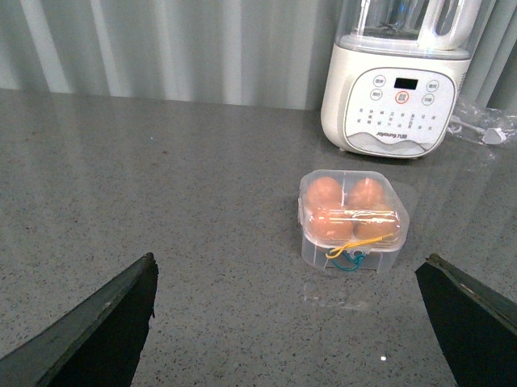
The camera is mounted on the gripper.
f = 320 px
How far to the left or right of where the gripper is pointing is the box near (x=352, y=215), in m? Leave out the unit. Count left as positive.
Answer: -0.079
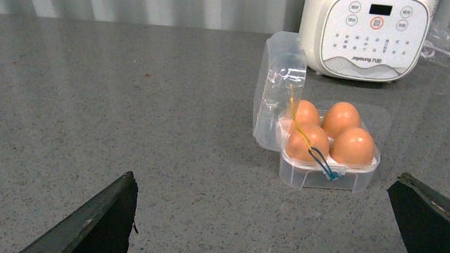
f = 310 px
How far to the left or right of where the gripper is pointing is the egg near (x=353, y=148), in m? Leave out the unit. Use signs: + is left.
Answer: -0.105
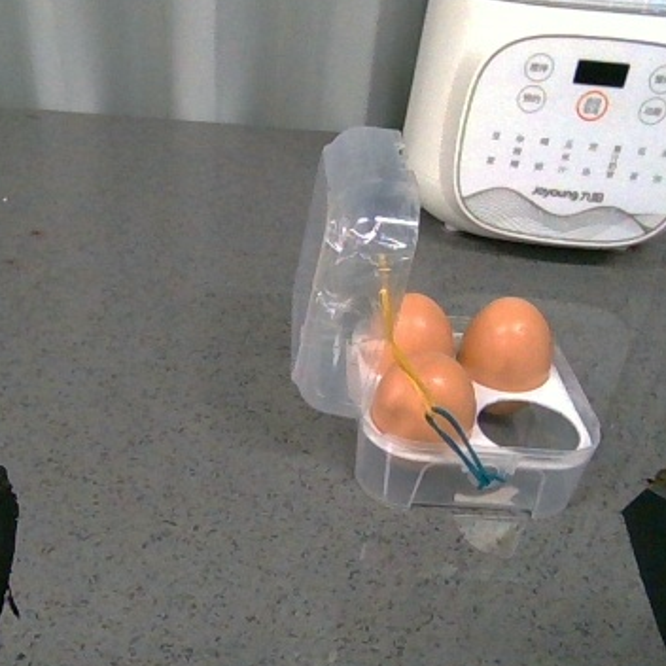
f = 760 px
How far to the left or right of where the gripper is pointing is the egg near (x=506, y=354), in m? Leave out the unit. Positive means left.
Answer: -0.104
